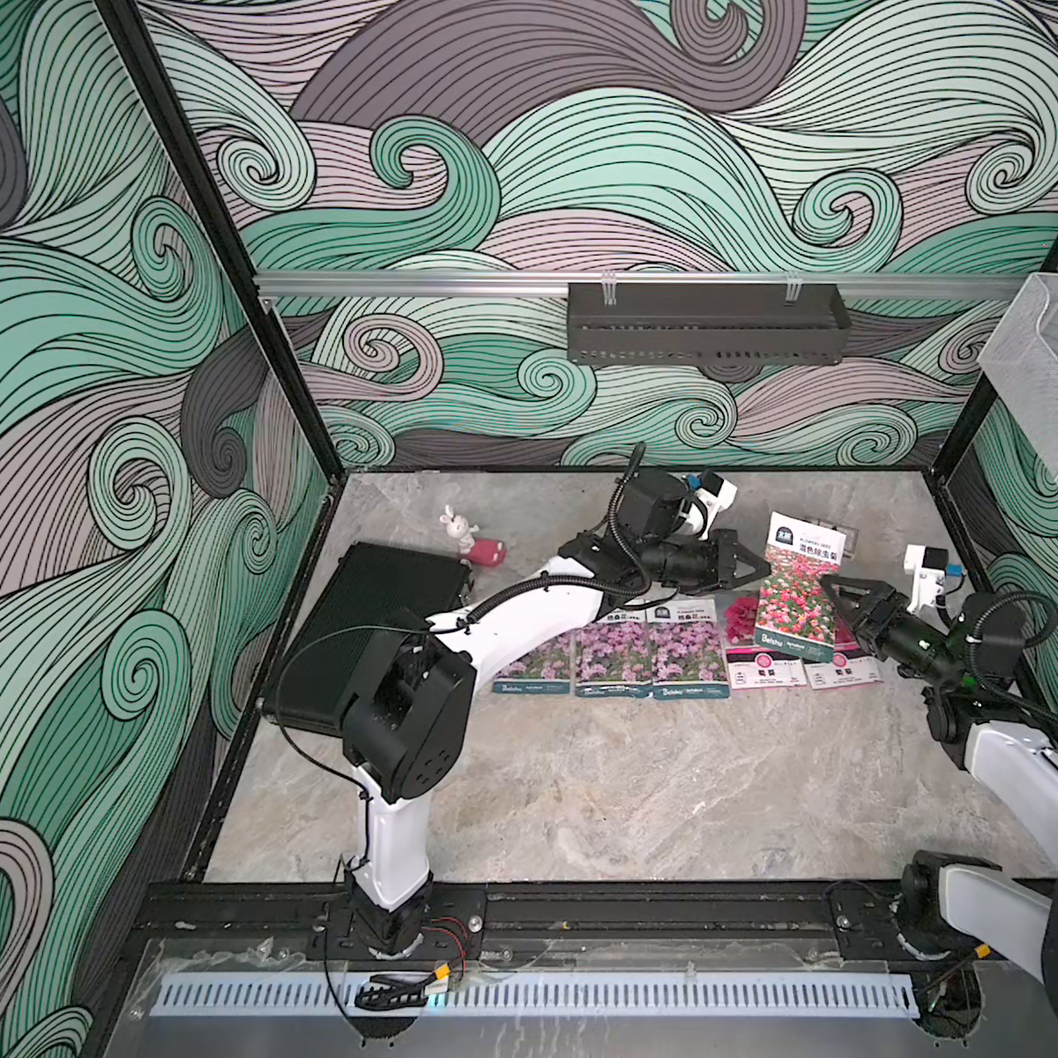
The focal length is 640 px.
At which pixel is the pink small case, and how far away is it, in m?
(484, 551), 1.102 m
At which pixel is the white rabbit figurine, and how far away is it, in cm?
(458, 525), 104.7 cm
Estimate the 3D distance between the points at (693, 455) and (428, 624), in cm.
82.2
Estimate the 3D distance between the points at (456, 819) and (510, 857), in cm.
8.6
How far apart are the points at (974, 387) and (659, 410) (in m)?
0.555
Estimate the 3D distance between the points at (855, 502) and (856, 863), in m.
0.622
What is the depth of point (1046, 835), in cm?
49.8
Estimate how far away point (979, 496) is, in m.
1.166
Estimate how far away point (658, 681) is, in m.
0.944
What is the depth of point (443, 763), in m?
0.519
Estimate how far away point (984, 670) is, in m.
0.644
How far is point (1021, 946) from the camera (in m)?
0.518
